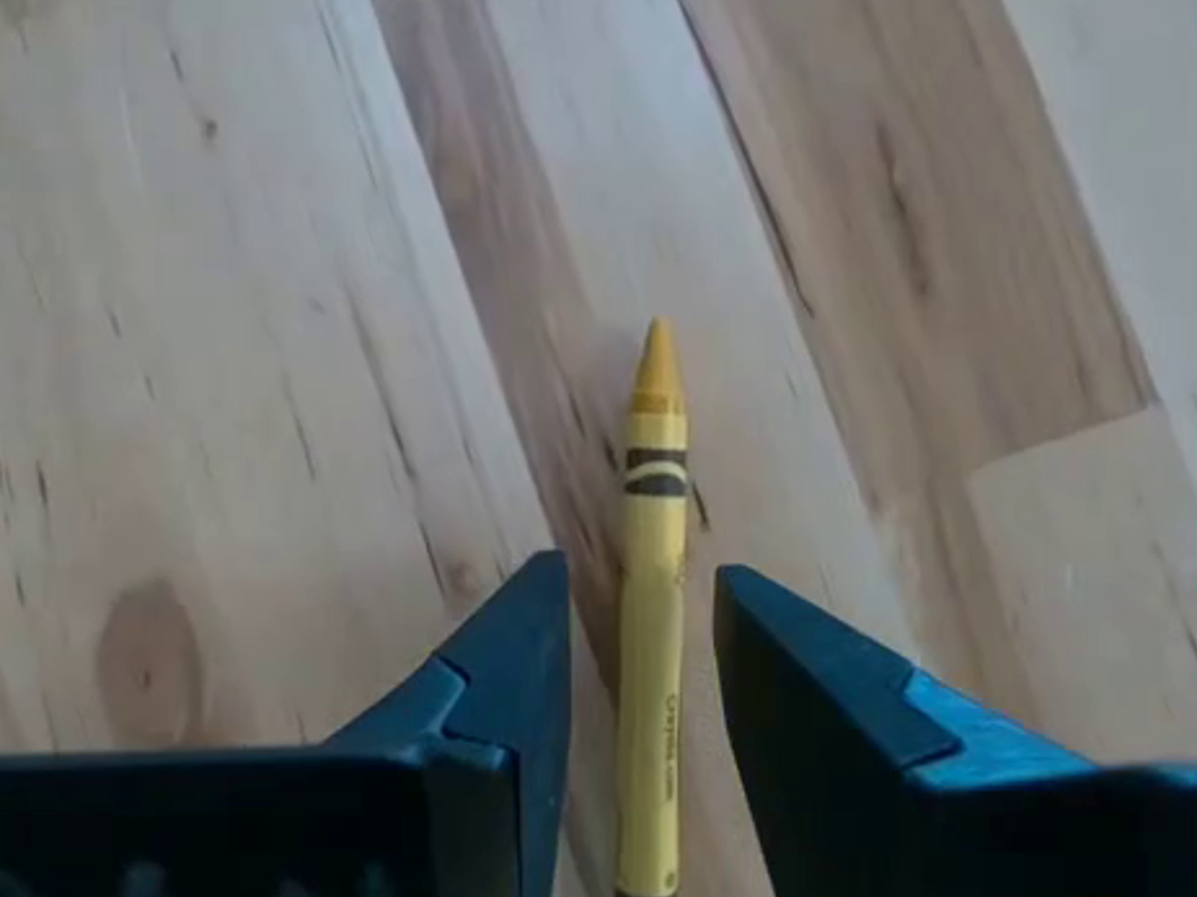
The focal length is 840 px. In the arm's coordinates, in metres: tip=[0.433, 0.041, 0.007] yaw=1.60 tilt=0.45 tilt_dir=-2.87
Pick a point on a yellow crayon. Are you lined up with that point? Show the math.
Yellow crayon: at (657, 425)
Going straight down, the gripper lands at: (668, 589)
Offset right in the image ≈ -0.001 m
Offset up in the image ≈ 0.023 m
Image right, in the arm's axes = (cos(yaw), sin(yaw)) = (cos(1.60), sin(1.60)) = (-0.029, 1.000)
Image up, in the arm's axes = (-sin(yaw), cos(yaw)) = (-1.000, -0.029)
Move = offset right × image right + offset up × image up = -0.001 × (-0.029, 1.000) + 0.023 × (-1.000, -0.029) = (-0.023, -0.002) m
New position = tip + move = (0.433, 0.041) + (-0.023, -0.002) = (0.410, 0.039) m
Distance to move = √((-0.023)² + (-0.002)²) = 0.023 m
Lined up (within 0.02 m)? 0.023 ≥ 0.02, so no
